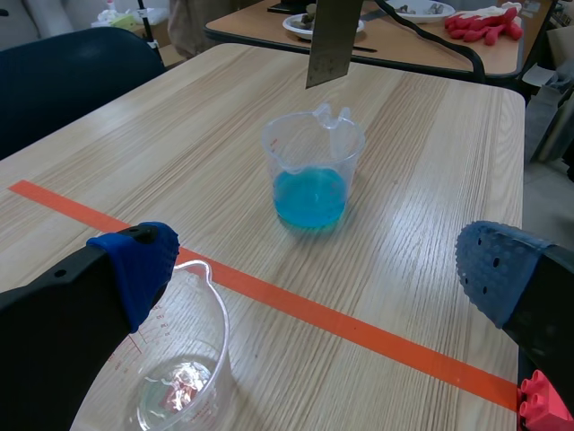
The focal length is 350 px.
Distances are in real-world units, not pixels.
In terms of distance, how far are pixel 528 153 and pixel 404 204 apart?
164.8 cm

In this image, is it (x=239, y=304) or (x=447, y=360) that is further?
(x=239, y=304)

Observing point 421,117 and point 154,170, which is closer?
point 154,170

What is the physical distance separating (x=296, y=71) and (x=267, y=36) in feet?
0.663

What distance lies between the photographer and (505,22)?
772 mm

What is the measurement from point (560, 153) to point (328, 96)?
1.636m

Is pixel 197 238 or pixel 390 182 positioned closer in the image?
pixel 197 238

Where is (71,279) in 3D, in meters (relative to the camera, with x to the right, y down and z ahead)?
(-0.046, 0.012, 0.073)

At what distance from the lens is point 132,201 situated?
1.266 ft

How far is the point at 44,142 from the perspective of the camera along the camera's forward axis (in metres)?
0.475

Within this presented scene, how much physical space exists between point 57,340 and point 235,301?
0.226 metres

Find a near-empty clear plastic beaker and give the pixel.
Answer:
(184, 359)

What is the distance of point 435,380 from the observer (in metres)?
0.246

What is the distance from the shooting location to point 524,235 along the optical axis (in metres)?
0.082

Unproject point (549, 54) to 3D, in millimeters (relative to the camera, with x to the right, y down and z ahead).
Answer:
(1253, -811, 1685)

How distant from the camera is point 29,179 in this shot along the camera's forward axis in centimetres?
41.6

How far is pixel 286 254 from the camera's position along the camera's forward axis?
0.330 m

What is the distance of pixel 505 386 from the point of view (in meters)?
0.242
